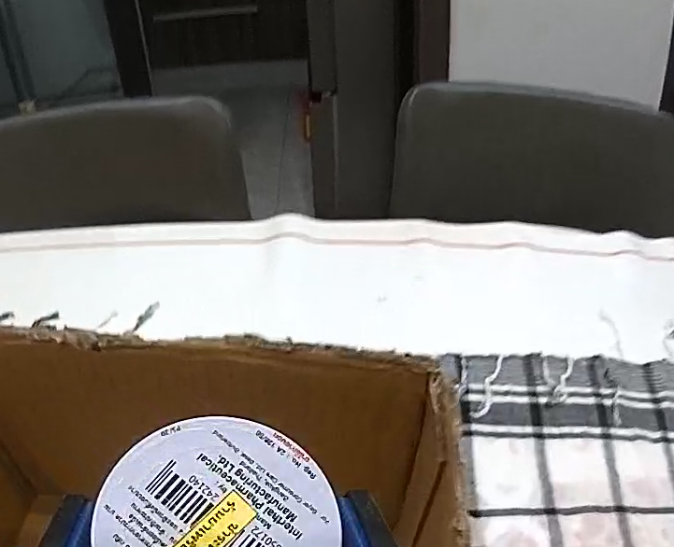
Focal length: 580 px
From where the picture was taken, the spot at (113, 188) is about 56.4 centimeters away.
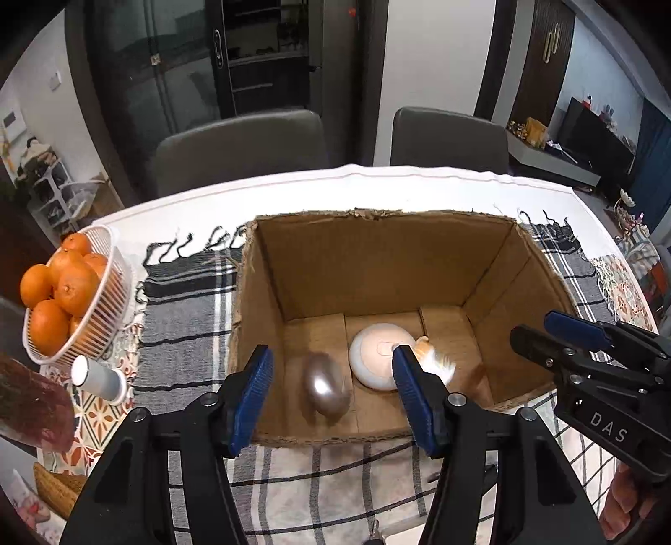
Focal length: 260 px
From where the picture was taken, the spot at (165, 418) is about 6.6 centimeters away.
